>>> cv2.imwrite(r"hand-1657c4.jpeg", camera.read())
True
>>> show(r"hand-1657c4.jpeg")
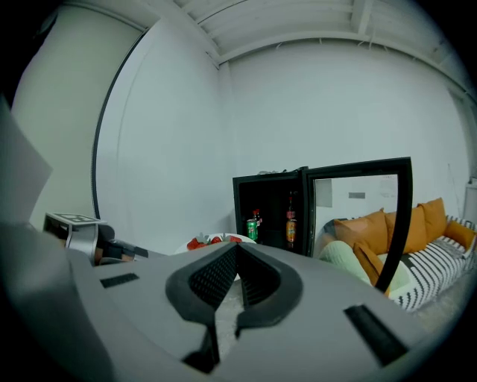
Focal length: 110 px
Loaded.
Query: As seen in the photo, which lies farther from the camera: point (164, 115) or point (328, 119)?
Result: Point (328, 119).
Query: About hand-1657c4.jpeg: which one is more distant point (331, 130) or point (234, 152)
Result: Point (234, 152).
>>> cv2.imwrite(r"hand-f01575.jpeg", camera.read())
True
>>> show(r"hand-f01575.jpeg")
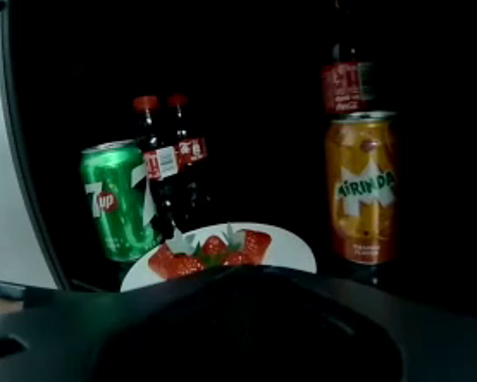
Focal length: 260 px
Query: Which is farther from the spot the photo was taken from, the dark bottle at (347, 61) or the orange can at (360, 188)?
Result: The dark bottle.
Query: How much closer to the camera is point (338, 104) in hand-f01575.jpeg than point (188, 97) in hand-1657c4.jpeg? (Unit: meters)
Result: 0.474 m.
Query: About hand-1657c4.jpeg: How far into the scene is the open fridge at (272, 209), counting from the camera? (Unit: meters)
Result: About 0.727 m.
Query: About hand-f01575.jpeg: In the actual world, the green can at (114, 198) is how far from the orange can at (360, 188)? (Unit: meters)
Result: About 0.202 m.
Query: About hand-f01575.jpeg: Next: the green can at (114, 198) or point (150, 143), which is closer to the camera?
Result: The green can at (114, 198).
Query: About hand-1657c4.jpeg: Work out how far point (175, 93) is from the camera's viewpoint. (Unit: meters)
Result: About 0.587 m.
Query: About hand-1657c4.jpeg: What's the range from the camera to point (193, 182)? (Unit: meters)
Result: About 0.753 m.
